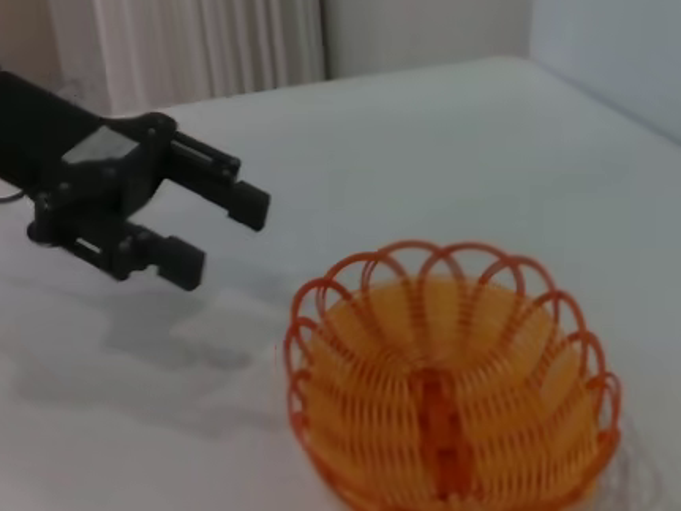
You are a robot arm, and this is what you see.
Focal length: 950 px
What distance separates the basket seen at x=451, y=423 from point x=277, y=424?
My estimate is 74 millimetres.
How far away from the viewer does the basket seen at x=451, y=423 sit?
Somewhere near 393 millimetres.
Is point x=503, y=114 nearer to the camera than point x=664, y=410, or the other way round?
Pretty sure it's point x=664, y=410.
Could you estimate how far point x=122, y=352 is from the camera?
Roughly 464 millimetres.
How far is point x=277, y=424 from where the picture was taken?
It's about 409 millimetres away.
Find the depth of point x=530, y=160.
About 633 millimetres from the camera.
From where this photo was taken, how far away is point x=582, y=140?
About 659 millimetres from the camera.
